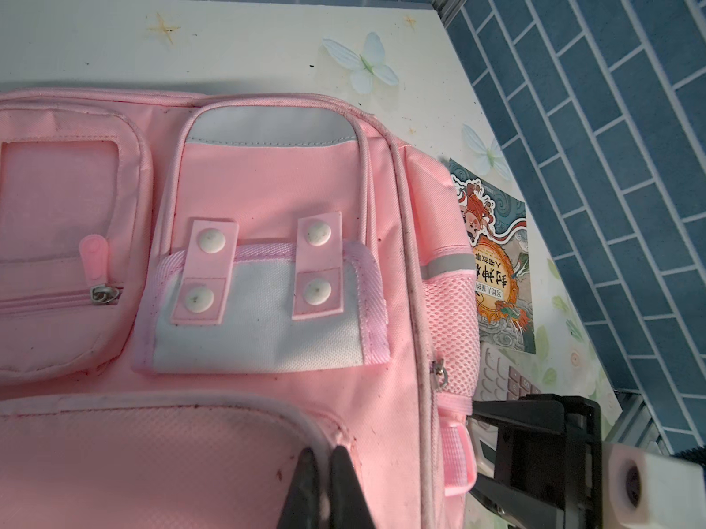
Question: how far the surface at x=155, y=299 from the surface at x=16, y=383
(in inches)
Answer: 3.2 in

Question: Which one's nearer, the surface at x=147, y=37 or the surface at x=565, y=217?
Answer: the surface at x=147, y=37

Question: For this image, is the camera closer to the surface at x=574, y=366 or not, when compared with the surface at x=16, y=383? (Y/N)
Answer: N

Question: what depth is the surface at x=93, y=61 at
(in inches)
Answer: 10.3 in

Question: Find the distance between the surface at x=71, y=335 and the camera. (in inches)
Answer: 6.0 in

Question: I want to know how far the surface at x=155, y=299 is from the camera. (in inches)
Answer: 6.2 in

